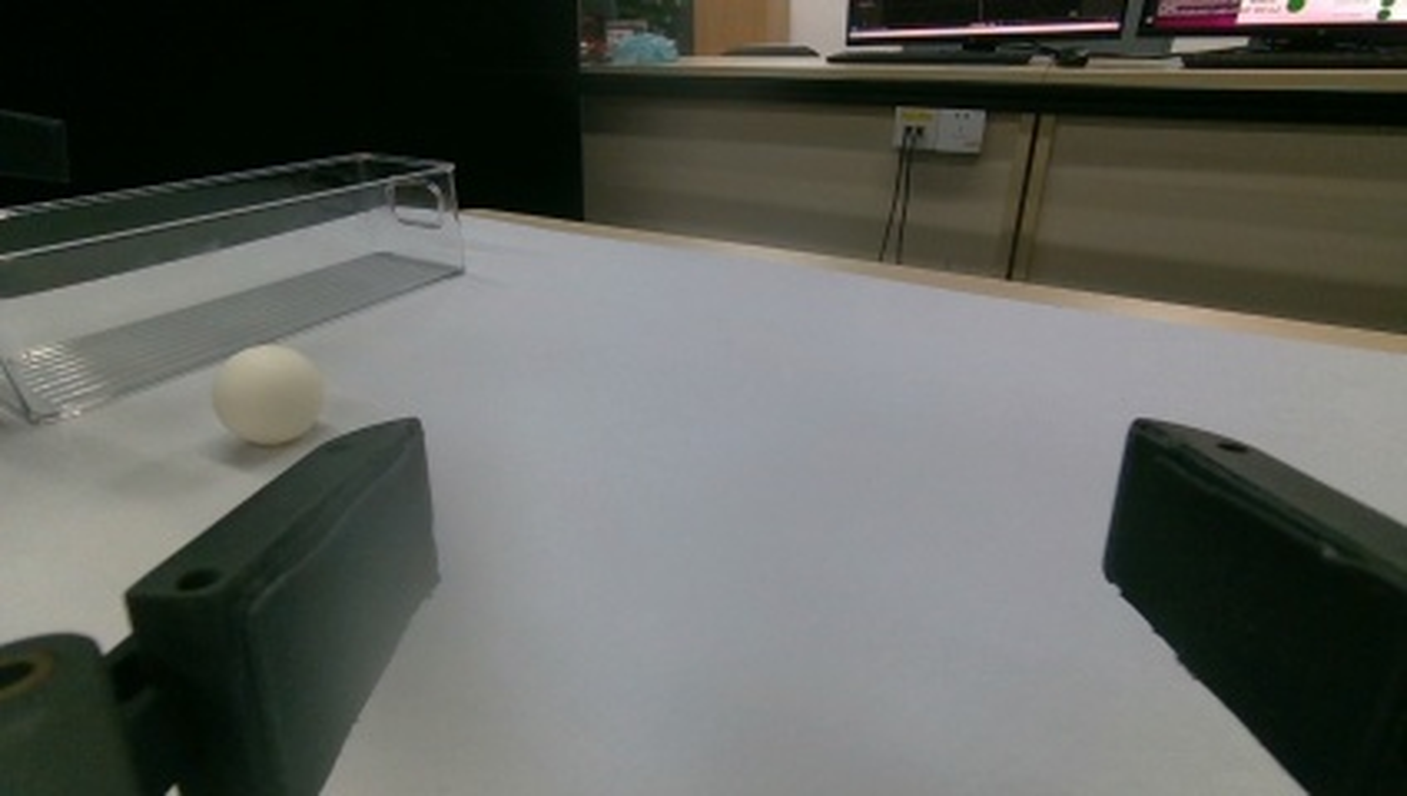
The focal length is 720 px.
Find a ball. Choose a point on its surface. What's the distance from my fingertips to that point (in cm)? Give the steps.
Where the fingertips would meet: pixel (759, 439), depth ≈ 11.2 cm
Ball: pixel (267, 393), depth ≈ 28.0 cm
Forward = object depth - fingertip depth = 28.0 - 11.2 = 16.8 cm
Right of the fingertips ≈ -17.9 cm
Down from the fingertips ≈ -0.8 cm
Distance = √(forward² + right² + down²) = √(16.8² + (-17.9)² + (-0.8)²) = 24.6 cm
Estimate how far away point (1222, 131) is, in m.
1.281
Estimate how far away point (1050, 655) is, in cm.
19.5
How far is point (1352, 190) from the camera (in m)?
1.229
